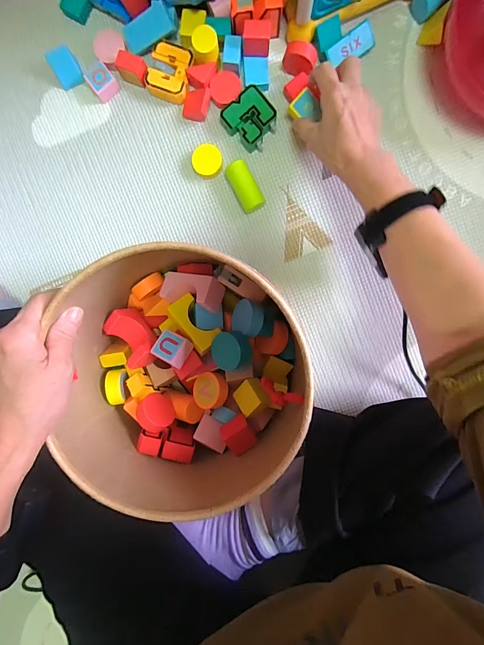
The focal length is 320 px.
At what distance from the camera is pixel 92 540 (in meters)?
0.42

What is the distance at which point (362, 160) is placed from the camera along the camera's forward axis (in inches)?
12.49

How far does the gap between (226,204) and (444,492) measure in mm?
407

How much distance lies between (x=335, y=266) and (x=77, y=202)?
372 millimetres

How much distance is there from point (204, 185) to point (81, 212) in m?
0.18

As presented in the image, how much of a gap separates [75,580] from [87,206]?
19.20 inches

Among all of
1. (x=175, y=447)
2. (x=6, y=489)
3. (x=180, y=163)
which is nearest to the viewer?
(x=6, y=489)

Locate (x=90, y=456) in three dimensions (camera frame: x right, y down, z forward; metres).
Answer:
(-0.137, 0.121, 0.291)

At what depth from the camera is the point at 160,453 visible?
33.9cm

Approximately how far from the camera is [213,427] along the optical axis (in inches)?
14.10

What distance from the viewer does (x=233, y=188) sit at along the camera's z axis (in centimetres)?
42.4

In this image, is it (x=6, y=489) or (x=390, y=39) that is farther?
(x=390, y=39)

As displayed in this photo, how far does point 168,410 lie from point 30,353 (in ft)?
0.53

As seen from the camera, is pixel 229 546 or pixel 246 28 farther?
pixel 229 546

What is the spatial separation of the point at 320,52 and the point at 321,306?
1.039 feet

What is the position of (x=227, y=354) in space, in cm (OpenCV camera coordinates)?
(-1.4, 3.2, 32.2)

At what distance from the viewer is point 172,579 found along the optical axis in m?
0.47

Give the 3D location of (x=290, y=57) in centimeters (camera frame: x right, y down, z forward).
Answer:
(6.0, -32.4, 39.3)

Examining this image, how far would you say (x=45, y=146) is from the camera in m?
0.45

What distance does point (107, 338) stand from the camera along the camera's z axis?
376 mm

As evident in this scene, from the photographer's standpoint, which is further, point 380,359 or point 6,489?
point 380,359

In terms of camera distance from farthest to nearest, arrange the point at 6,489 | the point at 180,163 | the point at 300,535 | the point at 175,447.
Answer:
1. the point at 180,163
2. the point at 300,535
3. the point at 175,447
4. the point at 6,489

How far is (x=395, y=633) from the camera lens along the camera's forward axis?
175mm
